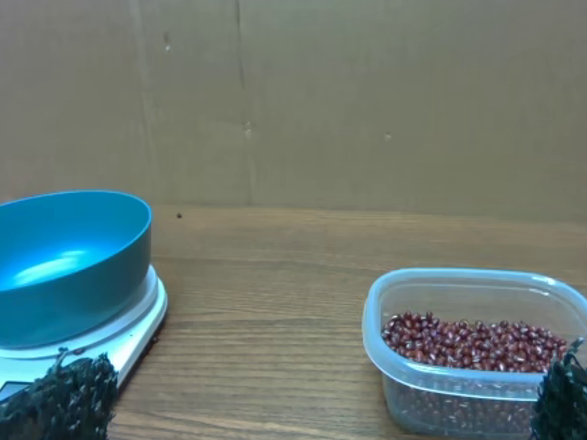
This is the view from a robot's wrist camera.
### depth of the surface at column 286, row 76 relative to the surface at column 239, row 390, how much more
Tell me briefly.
0.236 meters farther.

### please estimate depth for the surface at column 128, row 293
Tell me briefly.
The surface at column 128, row 293 sits about 0.355 meters away.

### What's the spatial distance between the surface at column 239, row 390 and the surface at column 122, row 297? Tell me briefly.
0.116 meters or so.

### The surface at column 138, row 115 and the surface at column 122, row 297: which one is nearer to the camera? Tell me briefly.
The closer one is the surface at column 122, row 297.

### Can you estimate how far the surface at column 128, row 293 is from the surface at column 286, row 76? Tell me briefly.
Close to 0.345 meters.

